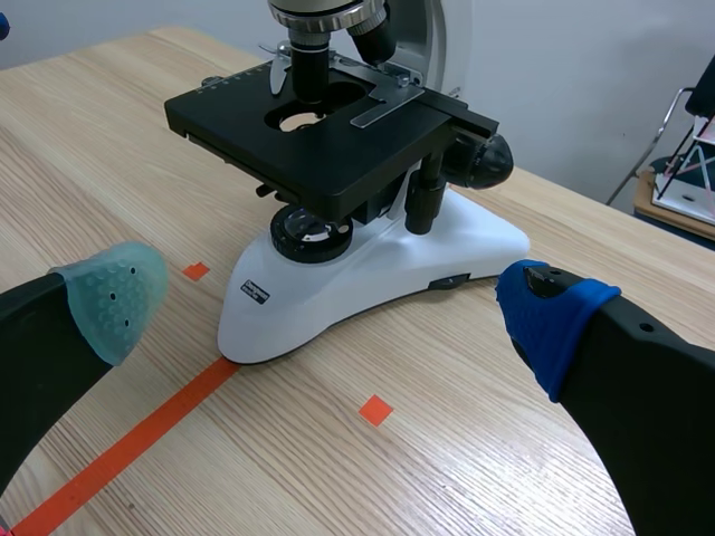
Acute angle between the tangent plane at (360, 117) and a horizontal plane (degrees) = 3
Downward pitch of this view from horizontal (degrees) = 47
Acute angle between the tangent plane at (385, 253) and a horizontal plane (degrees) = 36
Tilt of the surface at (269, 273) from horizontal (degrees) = 24
